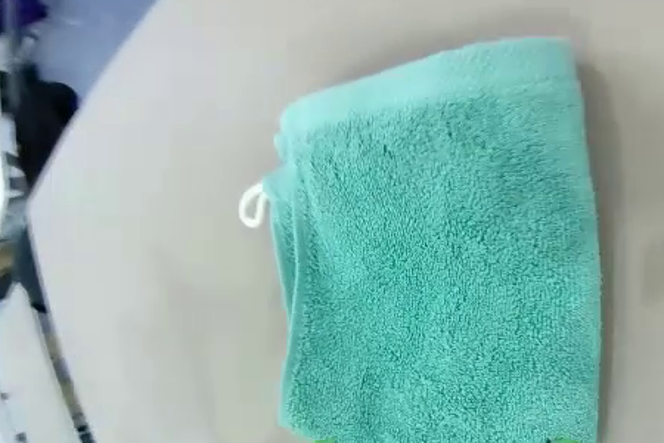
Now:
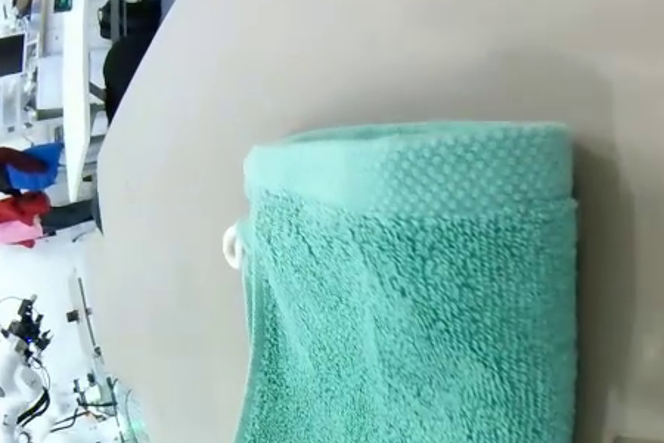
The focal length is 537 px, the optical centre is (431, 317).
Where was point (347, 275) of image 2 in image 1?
[422, 157]
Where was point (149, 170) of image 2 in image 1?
[116, 187]
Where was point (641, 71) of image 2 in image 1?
[603, 7]
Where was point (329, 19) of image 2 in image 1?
[345, 5]
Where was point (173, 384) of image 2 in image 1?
[152, 399]
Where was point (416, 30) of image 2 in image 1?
[433, 2]
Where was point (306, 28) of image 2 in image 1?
[320, 15]
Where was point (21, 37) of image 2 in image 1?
out of view
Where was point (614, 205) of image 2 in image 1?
[599, 88]
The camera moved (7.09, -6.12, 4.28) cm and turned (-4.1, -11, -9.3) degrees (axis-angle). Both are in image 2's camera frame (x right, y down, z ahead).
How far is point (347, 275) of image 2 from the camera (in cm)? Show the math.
In image 1: (422, 157)
Lens distortion: small
Corrected for the turn = (422, 157) rotated by (4.1, 11, 9.3) degrees = (557, 120)
Disparity in x = 557 - 347 = 210 px
Pixels from centre = 557 - 431 = 126 px
Depth = (focal length * move right - pixels from centre * move ahead) / disparity = (537 * 7.09 - 126 * 4.28) / 210 = (3807.33 - 539.28) / 210 = 3268.05 / 210 = 15.6 cm
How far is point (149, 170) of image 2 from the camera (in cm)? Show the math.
In image 1: (116, 187)
Lens distortion: too large to triangulate
Estimated depth: about 42.8 cm
